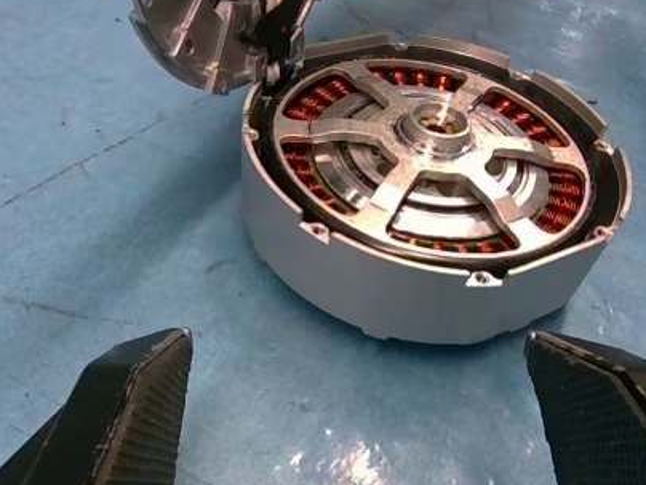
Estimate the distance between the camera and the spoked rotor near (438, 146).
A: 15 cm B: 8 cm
A: 15 cm
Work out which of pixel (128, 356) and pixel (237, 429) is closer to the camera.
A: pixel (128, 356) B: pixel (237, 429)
A: pixel (128, 356)
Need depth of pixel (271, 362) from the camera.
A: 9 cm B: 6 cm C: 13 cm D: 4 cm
C: 13 cm
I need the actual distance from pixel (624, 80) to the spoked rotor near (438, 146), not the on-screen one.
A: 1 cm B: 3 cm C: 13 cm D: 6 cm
C: 13 cm
